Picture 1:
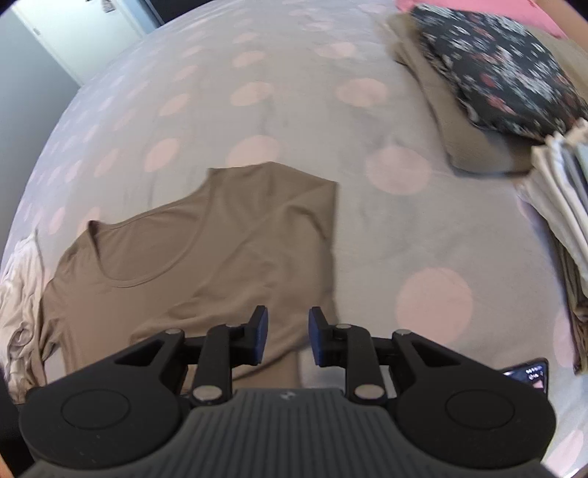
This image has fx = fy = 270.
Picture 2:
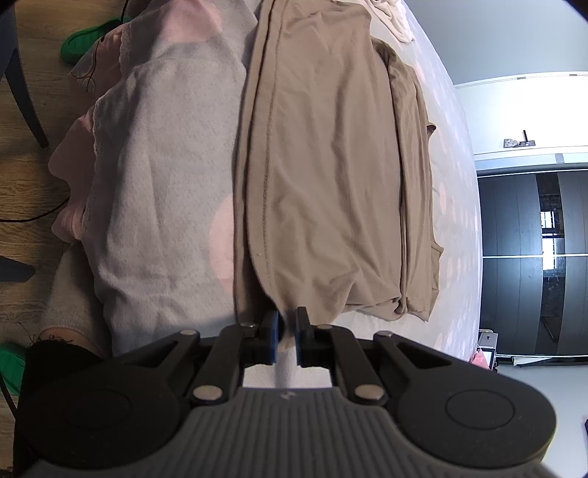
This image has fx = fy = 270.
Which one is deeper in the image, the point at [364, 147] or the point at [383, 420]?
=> The point at [364, 147] sits farther back.
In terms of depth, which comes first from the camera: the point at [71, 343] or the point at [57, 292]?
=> The point at [71, 343] is in front.
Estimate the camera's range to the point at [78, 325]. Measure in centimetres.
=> Maybe 14.9cm.
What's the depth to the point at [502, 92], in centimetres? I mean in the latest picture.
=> 178.6cm or so.
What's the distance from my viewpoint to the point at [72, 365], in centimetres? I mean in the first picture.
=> The camera is 29.3cm from the point at [72, 365].
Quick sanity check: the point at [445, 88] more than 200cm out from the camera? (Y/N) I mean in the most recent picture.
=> N.
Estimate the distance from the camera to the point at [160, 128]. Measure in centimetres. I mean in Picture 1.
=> It's 44.5cm away.
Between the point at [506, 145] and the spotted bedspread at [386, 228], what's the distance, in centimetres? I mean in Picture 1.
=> Straight line: 16.5cm.
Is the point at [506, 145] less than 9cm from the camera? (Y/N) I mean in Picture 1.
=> N.
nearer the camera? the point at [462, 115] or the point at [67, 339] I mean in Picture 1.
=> The point at [462, 115] is nearer.
